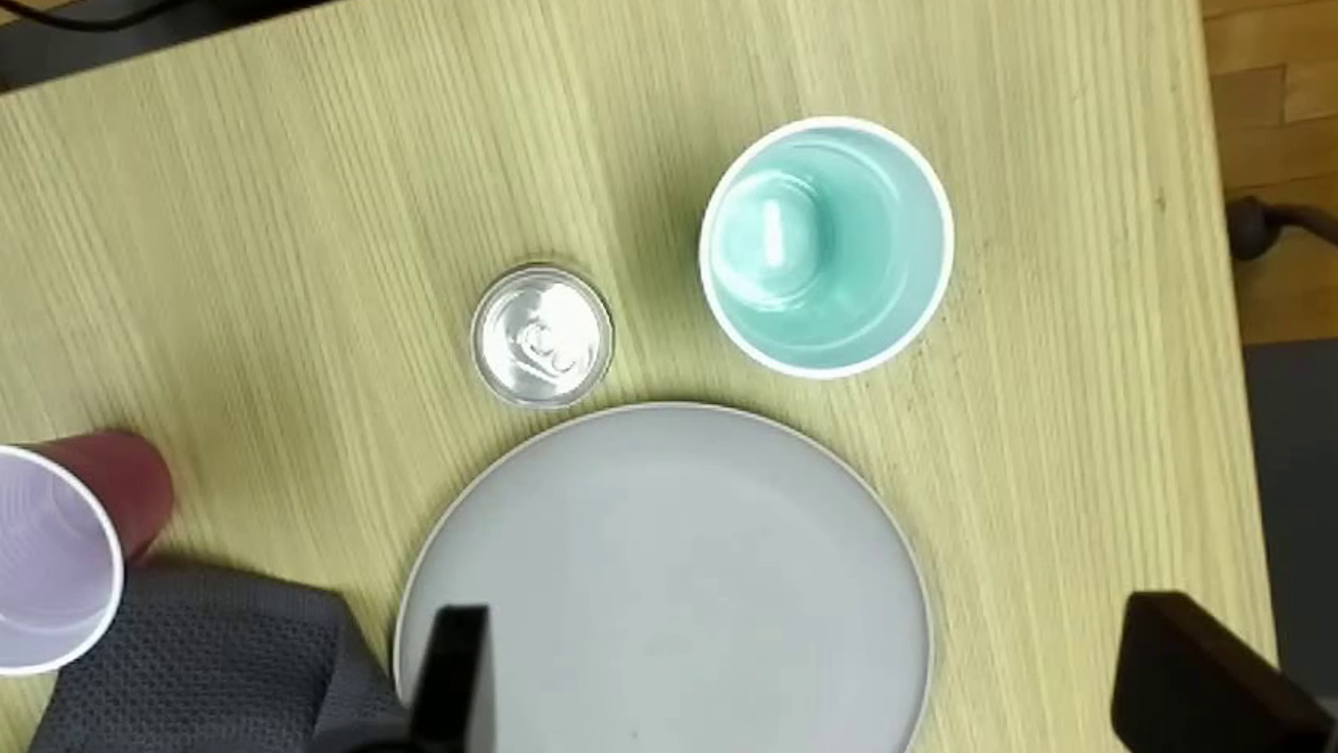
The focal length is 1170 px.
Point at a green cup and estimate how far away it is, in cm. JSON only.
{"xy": [828, 214], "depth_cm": 53.3}
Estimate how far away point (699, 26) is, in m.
0.516
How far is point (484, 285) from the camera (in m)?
0.543
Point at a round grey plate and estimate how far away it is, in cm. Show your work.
Position in the image: (680, 553)
Edge pixels: (440, 522), (912, 734)
Size in the image = √((912 - 440)² + (734 - 522)²) = 517 px
Physical size ≈ 26.3 cm
Distance = focal length × physical size / size in the image = 1170 × 26.3 / 517 = 59.5 cm
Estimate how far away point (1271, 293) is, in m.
1.280
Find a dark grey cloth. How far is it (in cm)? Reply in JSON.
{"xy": [228, 688], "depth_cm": 55.3}
